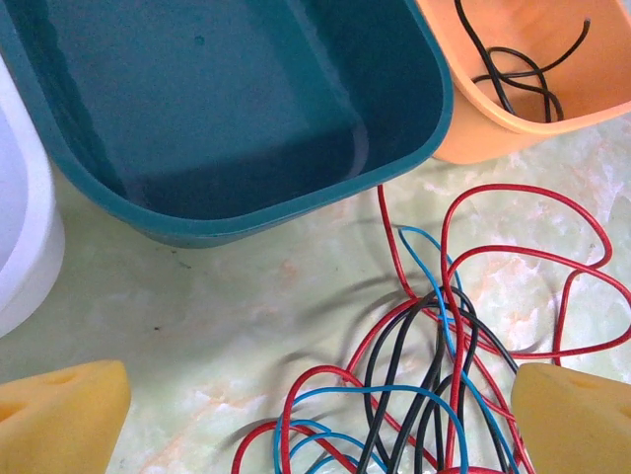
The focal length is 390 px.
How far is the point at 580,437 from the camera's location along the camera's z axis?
0.07 m

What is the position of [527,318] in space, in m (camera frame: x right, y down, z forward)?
(0.131, 0.050, 0.237)

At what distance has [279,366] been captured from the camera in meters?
0.18

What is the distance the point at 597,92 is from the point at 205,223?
28.1 cm

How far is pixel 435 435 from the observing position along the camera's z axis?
0.637 feet

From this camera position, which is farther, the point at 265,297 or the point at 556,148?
the point at 556,148

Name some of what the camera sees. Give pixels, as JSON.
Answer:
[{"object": "black strand", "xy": [394, 356]}, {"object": "red cable", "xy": [513, 197]}, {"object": "blue cable", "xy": [425, 270]}]

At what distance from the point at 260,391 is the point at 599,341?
0.736 ft

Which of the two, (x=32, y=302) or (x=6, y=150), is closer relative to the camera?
(x=32, y=302)

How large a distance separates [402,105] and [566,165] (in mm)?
171

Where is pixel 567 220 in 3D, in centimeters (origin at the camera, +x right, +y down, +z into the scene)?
(17.9, -1.1, 27.2)

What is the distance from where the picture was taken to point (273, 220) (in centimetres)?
13.0

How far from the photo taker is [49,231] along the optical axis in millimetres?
109

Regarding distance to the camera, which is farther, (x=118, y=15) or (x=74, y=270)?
(x=118, y=15)

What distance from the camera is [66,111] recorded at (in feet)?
0.54

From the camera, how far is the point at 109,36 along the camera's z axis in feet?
0.64

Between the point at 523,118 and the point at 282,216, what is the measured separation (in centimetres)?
23.3

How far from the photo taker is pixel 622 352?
10.03 inches
